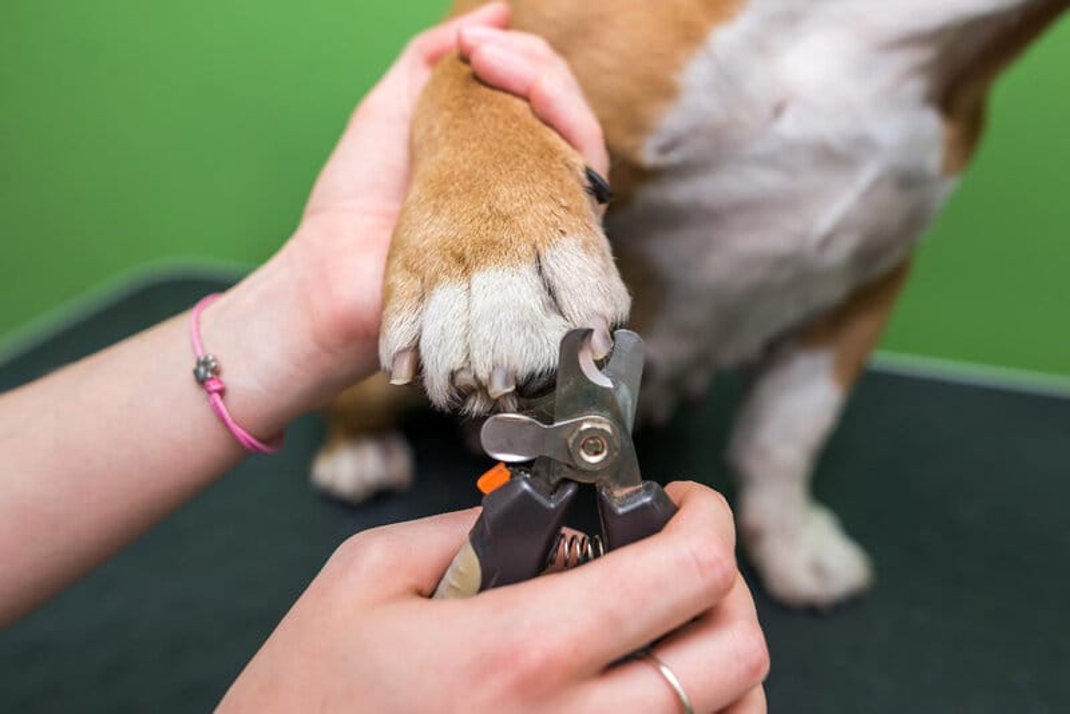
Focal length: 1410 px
The distance between the camera and the pink bracelet at (217, 384) comes out to 54.4 centimeters.
The distance between the camera and point (589, 491) comes out to 38.5 centimeters.
The distance between the camera and point (622, 389) comes out to 38.6 centimeters.
The distance between the camera and point (337, 198) comes out to 58.8 centimeters.
The distance between the camera and point (1041, 3) comes out to 64.8 centimeters.
